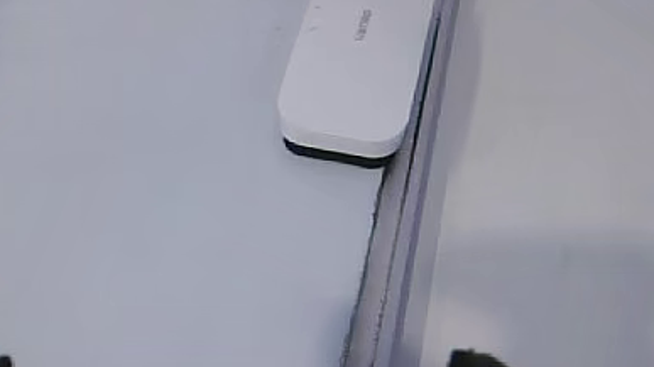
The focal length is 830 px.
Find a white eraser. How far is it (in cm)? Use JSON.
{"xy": [345, 98], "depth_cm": 38.8}
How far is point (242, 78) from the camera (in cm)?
44.3
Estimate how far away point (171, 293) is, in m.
0.363
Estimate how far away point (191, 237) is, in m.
0.381
